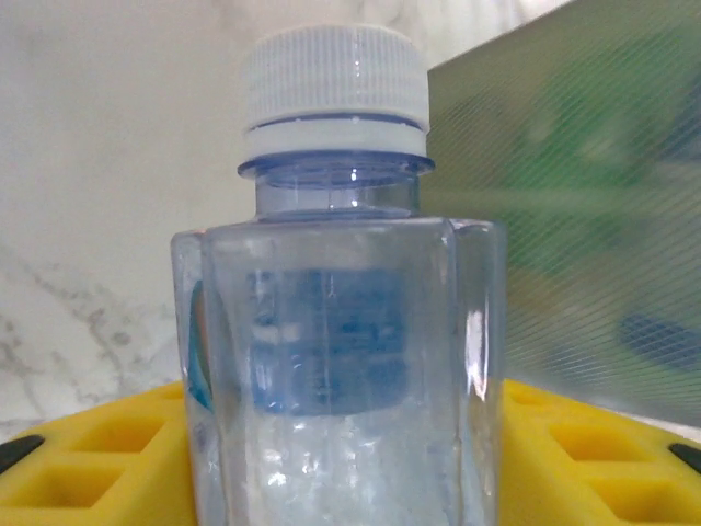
Give me the width of the blue label at column 326, row 328, please. Report lengths in cm.

Roughly 2.1cm

For this image, determine the depth of the blue label at column 326, row 328. Report lengths in cm.

Roughly 6.0cm

Camera distance of the bottle at column 354, row 317 in cm?

Roughly 6.0cm

